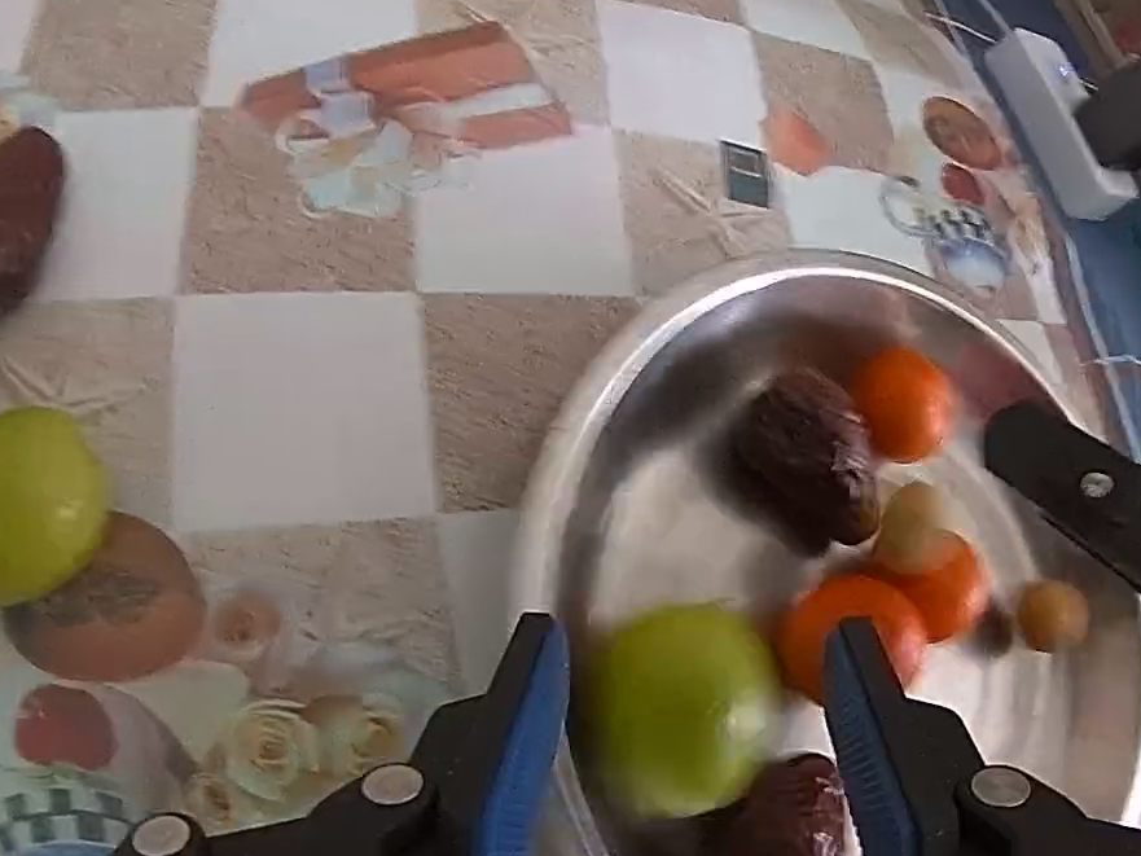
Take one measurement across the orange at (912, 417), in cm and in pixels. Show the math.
Real size ≈ 3.4 cm
Edge pixels: (884, 351), (928, 454)
Size in the image = √((928 - 884)² + (454 - 351)²) = 112 px
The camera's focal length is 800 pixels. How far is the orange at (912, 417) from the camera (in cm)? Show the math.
Depth = focal length × real size / size in the image = 800 × 3.4 / 112 = 24.3 cm
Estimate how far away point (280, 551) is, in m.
0.16
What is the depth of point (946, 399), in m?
0.24
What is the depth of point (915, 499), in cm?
21.7
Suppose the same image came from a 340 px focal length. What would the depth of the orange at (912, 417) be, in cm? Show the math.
Depth = focal length × real size / size in the image = 340 × 3.4 / 112 = 10.3 cm
